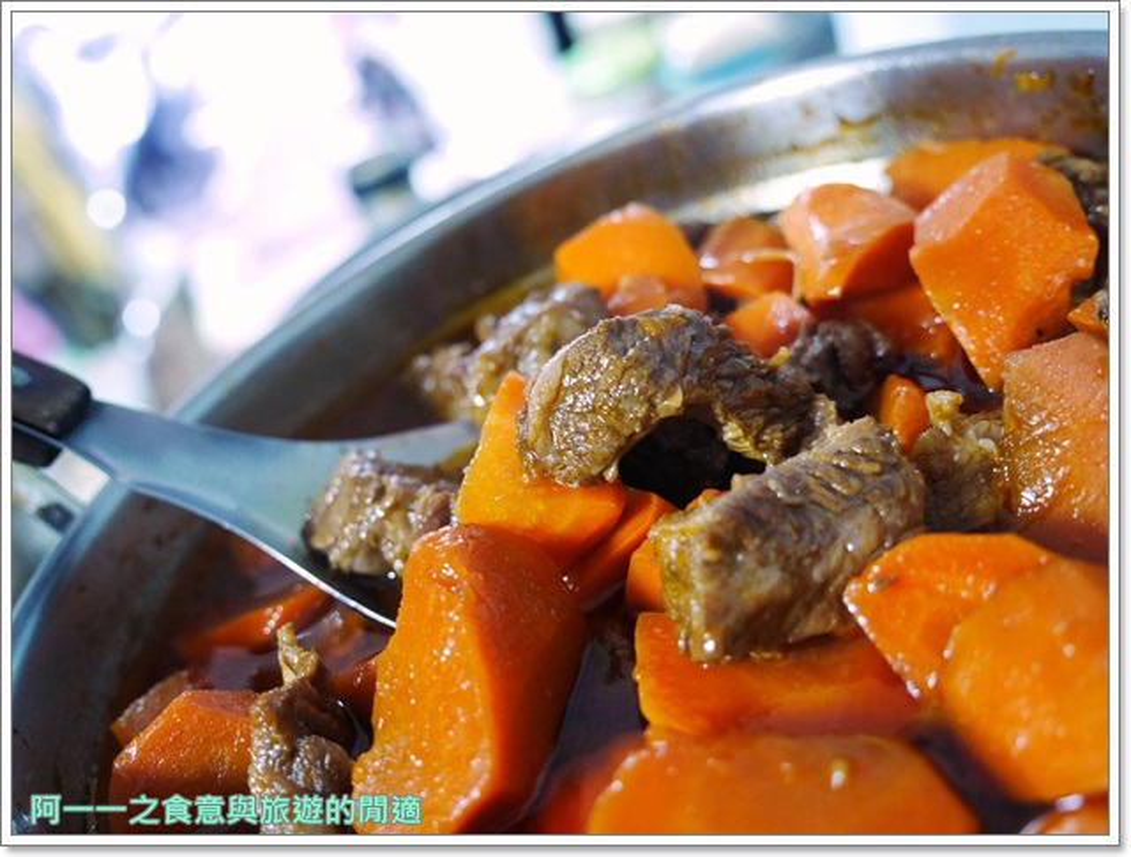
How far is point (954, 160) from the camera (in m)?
0.313
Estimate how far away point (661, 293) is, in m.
0.303
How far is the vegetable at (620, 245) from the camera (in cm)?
30.8
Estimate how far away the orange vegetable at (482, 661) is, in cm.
22.8
